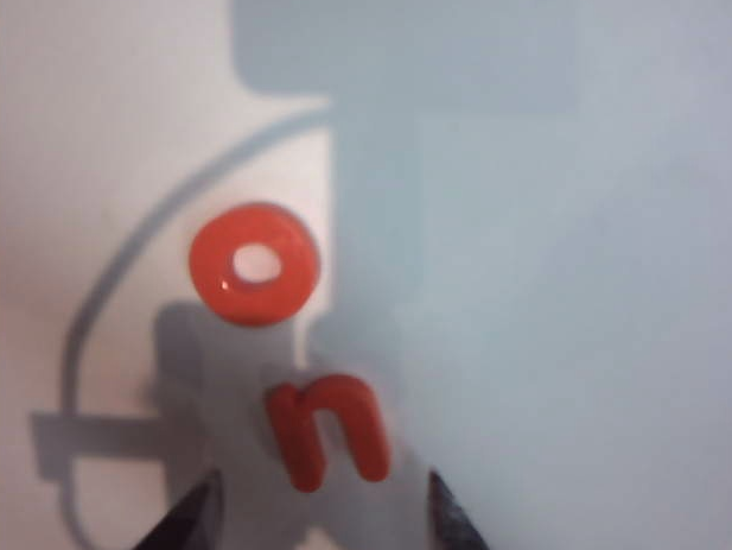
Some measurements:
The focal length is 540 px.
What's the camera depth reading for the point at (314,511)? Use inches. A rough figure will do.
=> 5 inches.
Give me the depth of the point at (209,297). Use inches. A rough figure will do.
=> 4 inches.
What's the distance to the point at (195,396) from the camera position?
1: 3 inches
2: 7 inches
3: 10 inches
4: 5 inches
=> 4
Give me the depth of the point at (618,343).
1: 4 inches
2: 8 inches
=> 1
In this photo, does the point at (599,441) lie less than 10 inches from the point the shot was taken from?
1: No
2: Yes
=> 2
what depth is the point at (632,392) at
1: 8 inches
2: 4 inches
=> 2
